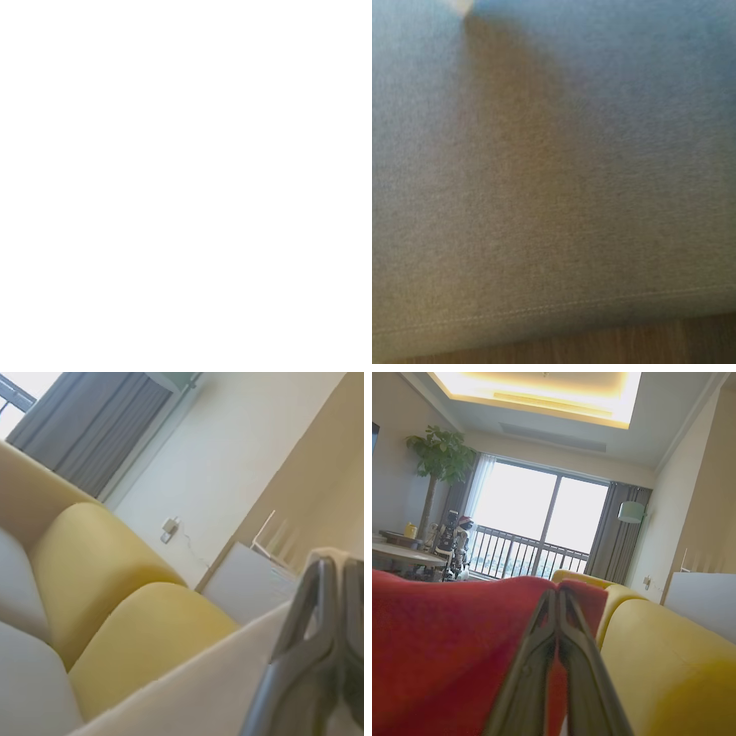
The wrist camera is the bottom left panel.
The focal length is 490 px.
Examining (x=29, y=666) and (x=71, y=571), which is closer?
(x=29, y=666)

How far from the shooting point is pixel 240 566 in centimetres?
180.9

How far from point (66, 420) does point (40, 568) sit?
161.6 cm

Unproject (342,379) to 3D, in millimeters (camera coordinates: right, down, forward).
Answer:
(642, -727, 1926)

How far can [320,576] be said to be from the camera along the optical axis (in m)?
0.09

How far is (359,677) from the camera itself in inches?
2.85

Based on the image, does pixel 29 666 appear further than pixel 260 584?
No

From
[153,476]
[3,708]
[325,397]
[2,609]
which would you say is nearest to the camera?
[3,708]

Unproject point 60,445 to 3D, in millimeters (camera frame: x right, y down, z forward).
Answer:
(-773, -728, 3637)

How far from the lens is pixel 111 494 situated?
345.1cm

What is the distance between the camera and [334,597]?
0.09 metres

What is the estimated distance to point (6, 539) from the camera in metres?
2.42

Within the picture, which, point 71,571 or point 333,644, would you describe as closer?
point 333,644

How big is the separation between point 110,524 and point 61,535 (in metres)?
0.24

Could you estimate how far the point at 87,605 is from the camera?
171.0 centimetres

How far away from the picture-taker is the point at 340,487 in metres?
2.02

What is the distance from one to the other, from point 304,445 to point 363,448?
0.30 meters

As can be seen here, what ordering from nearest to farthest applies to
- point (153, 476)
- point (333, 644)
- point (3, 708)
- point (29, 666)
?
point (333, 644)
point (3, 708)
point (29, 666)
point (153, 476)

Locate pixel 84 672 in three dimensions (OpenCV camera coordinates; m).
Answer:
(-0.250, 0.319, 1.486)

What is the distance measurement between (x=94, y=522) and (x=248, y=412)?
2.968 feet

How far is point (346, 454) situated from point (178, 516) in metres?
0.86

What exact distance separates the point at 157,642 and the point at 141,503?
171.3 cm

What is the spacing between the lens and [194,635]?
1.23 metres
